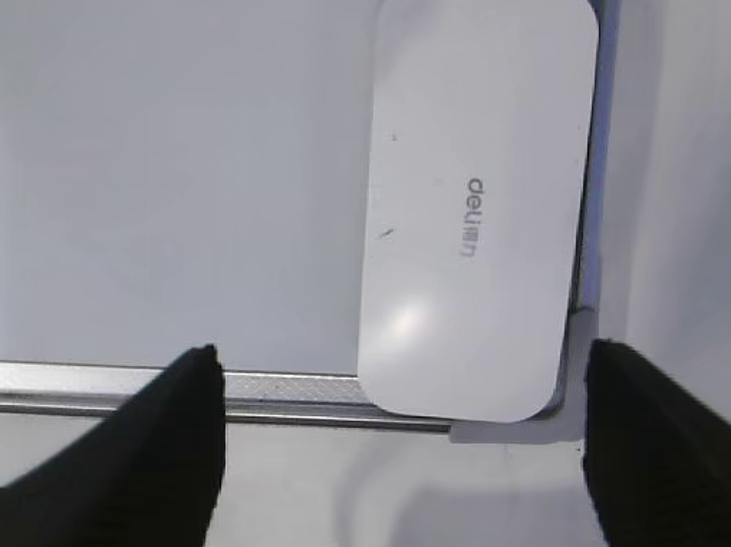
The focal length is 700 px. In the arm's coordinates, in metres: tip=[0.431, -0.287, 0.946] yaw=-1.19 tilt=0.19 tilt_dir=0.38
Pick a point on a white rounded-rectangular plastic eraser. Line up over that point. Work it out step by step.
White rounded-rectangular plastic eraser: pixel (486, 58)
Where the gripper would land: (395, 253)
Error right in the image ≈ 0.026 m
Error up in the image ≈ 0.056 m
Image right, in the arm's axes = (cos(yaw), sin(yaw)) = (cos(-1.19), sin(-1.19)) = (0.372, -0.928)
Image up, in the arm's axes = (-sin(yaw), cos(yaw)) = (0.928, 0.372)
Move = error right × image right + error up × image up = 0.026 × (0.372, -0.928) + 0.056 × (0.928, 0.372) = (0.062, -0.003) m
New position = tip + move = (0.431, -0.287) + (0.062, -0.003) = (0.493, -0.290) m
Length of the move = √(0.062² + (-0.003)²) = 0.062 m
Lined up already (within 0.02 m)? 0.062 ≥ 0.02, so no
